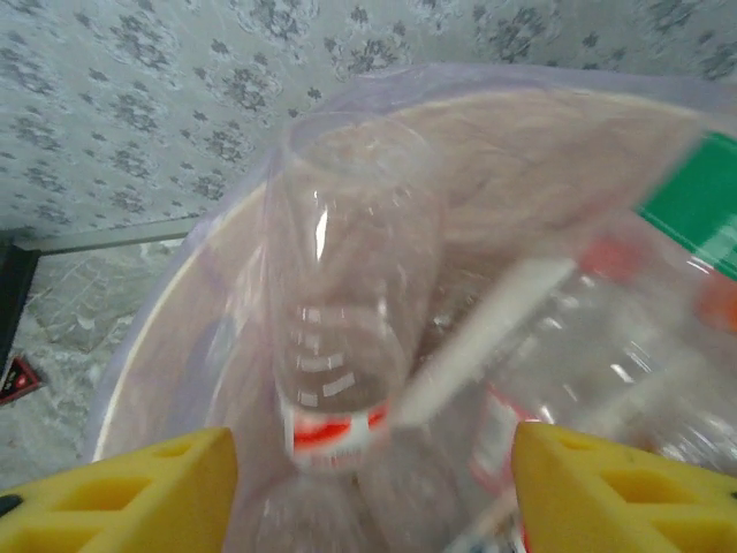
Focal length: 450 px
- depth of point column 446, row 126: 17 cm
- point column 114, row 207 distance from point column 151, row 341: 49 cm
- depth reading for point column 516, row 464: 9 cm
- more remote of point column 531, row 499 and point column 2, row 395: point column 2, row 395
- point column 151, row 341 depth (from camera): 17 cm
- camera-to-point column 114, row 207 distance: 57 cm
